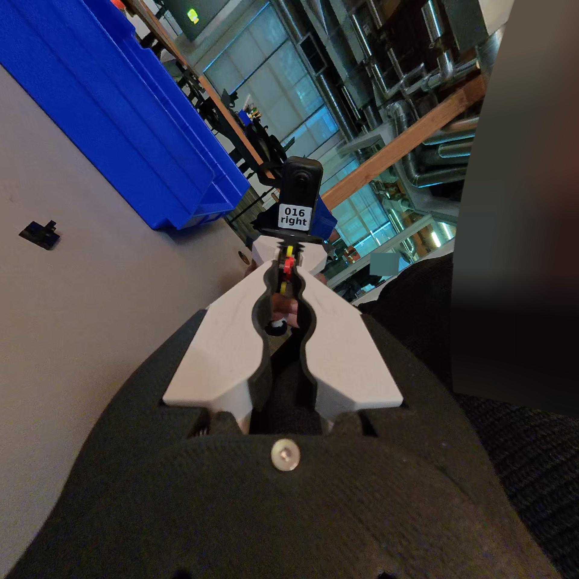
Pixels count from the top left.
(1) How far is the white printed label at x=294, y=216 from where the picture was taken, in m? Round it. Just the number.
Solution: 0.30
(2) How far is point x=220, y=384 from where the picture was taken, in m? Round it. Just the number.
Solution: 0.07
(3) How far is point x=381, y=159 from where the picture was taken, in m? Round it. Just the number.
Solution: 2.54
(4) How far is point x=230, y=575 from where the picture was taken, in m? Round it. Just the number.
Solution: 0.04
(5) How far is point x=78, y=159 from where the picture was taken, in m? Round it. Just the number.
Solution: 0.24
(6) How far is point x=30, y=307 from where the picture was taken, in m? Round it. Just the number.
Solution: 0.14
